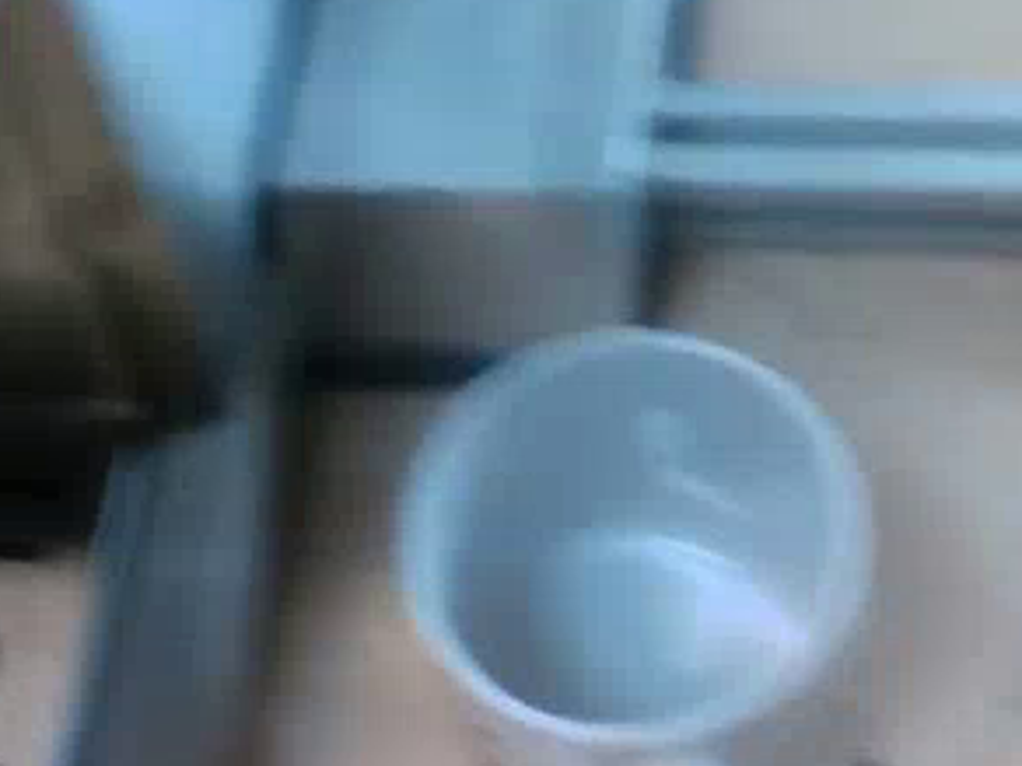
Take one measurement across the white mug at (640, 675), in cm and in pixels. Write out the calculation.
Actual size ≈ 7.1 cm
Endpoints: (433, 649), (836, 700)
Size in pixels = sqrt((836 - 433)^2 + (700 - 649)^2) = 406 px
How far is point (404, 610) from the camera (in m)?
0.492
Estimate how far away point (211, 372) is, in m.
0.447
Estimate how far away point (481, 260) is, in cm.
47.4
